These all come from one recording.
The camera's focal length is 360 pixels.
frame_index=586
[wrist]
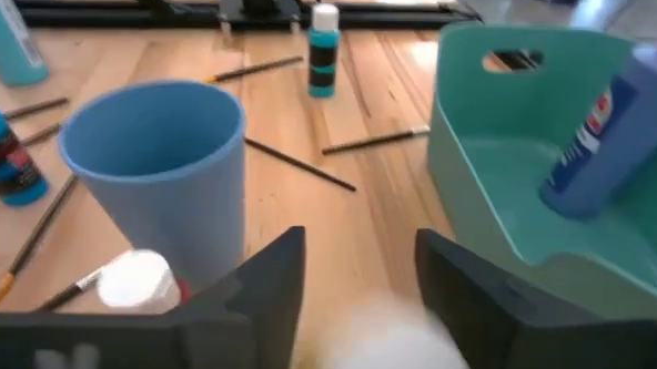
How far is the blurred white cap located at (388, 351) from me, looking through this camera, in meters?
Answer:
about 0.223 meters
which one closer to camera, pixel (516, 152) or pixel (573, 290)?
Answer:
pixel (573, 290)
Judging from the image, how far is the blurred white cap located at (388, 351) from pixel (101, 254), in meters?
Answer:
about 0.215 meters
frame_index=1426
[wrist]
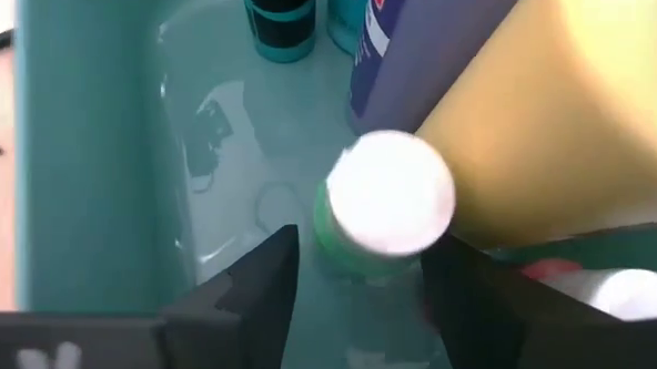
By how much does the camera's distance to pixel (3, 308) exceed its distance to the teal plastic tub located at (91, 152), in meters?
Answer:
about 0.033 meters
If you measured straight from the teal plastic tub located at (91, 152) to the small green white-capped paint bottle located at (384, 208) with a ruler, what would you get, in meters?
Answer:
about 0.108 meters
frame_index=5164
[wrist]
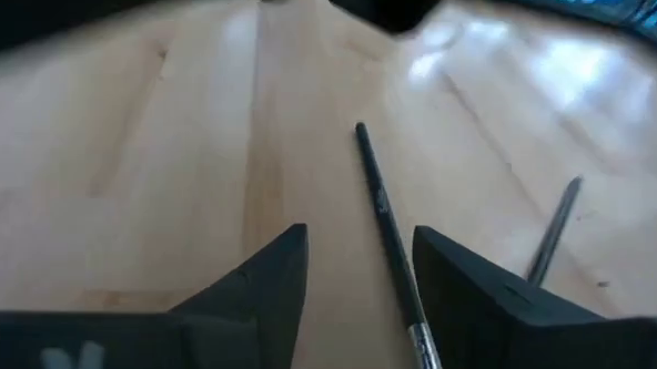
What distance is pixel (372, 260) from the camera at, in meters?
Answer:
about 0.125 meters
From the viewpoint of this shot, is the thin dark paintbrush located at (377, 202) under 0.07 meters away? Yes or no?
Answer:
no
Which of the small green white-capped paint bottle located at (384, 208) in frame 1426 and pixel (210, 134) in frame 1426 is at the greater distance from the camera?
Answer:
pixel (210, 134) in frame 1426
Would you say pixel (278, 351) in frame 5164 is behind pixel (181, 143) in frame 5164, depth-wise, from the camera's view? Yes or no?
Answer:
no
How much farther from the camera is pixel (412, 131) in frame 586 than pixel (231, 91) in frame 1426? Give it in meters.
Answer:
0.201 meters
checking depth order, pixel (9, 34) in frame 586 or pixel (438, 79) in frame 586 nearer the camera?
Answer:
pixel (438, 79) in frame 586
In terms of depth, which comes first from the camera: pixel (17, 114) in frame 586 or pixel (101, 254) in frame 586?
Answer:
pixel (101, 254) in frame 586
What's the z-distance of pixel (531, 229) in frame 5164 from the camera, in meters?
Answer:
about 0.159 meters
